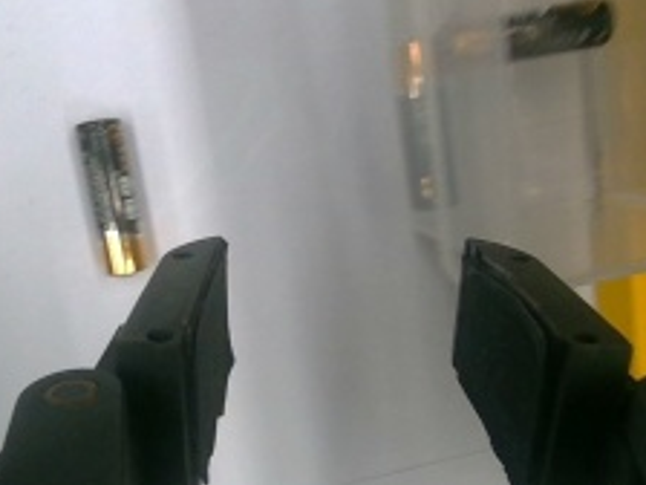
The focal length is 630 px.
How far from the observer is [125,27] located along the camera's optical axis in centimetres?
20.1

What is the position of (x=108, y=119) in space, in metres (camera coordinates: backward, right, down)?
(-0.193, -0.067, -0.038)

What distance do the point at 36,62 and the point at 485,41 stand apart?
0.15 m

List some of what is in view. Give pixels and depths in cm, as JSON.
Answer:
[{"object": "loose battery", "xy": [113, 194], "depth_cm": 19.4}]

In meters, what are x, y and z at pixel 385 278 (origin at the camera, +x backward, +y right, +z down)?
(-0.230, 0.022, 0.013)

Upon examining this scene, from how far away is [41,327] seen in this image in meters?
0.21

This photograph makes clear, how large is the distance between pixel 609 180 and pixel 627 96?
0.096 ft

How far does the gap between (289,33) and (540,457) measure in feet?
0.55

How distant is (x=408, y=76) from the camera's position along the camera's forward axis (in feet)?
0.72

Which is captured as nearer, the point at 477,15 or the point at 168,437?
the point at 168,437

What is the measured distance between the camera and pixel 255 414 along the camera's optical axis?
8.96 inches

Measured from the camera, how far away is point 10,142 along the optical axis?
198 mm

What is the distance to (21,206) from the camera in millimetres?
202

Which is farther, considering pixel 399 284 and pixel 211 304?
pixel 399 284

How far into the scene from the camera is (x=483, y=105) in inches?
8.94

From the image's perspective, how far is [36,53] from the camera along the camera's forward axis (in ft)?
0.65

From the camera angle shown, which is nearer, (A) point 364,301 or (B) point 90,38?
(B) point 90,38
